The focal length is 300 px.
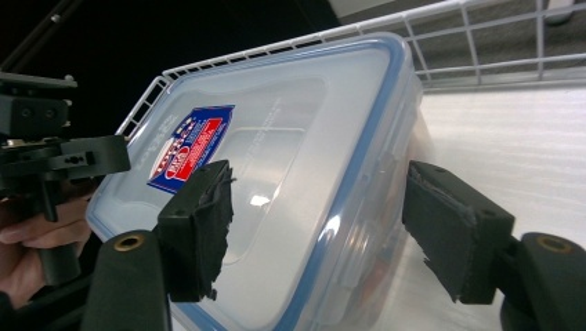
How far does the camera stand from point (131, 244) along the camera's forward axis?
2.70 inches

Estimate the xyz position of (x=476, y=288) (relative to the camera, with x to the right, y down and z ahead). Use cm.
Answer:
(4.5, 3.1, 7.4)

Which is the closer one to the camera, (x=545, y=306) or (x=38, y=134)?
(x=545, y=306)

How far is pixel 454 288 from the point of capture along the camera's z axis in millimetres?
77

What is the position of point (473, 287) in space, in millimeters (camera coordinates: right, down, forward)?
(45, 30, 74)

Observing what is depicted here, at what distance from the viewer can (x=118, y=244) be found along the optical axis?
67mm

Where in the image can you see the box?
[277, 171]

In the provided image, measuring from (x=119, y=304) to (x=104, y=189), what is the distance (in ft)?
1.01

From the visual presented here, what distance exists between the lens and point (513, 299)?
0.219 ft

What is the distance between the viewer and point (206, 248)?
3.13 inches

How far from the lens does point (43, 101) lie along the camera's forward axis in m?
0.25

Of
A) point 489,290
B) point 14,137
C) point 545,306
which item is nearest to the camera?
point 545,306

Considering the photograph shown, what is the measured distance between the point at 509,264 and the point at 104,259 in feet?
0.29

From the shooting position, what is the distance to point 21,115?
0.760 feet

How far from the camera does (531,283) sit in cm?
5.9
